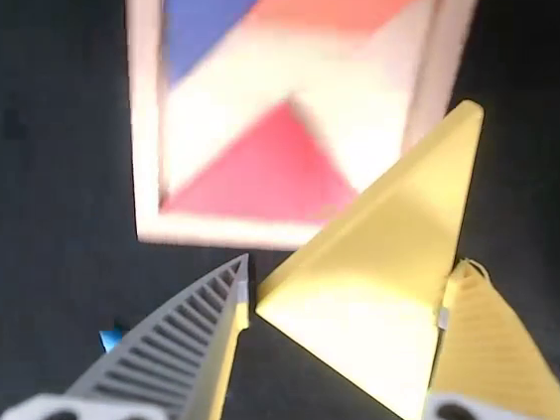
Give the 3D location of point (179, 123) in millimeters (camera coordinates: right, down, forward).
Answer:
(-40, -35, 180)

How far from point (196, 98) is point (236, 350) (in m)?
0.132

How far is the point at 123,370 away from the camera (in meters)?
0.085

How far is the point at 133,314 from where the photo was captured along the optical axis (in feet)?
0.745

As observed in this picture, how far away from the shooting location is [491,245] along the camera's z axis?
206mm

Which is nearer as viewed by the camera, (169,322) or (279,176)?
(169,322)

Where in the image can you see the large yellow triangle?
[378, 253]

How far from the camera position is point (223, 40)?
16.6 centimetres

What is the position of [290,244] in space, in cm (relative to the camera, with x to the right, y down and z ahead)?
(0.5, 1.6, 20.7)

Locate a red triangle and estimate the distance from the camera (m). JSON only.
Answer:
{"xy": [270, 169], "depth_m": 0.185}

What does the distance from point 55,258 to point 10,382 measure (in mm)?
93

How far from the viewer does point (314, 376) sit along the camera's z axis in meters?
0.244

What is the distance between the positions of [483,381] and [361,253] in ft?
0.120

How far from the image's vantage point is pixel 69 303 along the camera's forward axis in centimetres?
22.4

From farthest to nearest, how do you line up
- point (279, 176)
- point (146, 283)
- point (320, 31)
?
point (146, 283) → point (279, 176) → point (320, 31)

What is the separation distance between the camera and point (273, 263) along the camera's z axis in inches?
8.34

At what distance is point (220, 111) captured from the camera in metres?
0.178

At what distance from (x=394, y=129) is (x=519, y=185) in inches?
2.40

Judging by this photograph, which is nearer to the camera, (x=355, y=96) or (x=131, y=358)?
(x=131, y=358)
